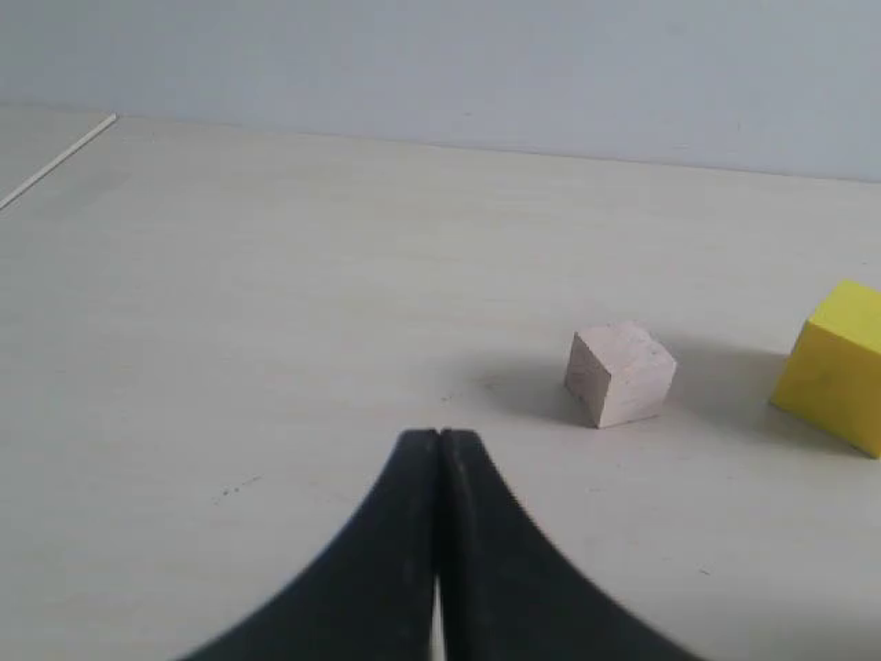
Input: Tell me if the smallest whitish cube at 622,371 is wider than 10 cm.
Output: no
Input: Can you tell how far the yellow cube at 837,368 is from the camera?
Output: Maybe 35.5 cm.
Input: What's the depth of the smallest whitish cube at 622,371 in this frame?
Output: It's roughly 34.8 cm from the lens.
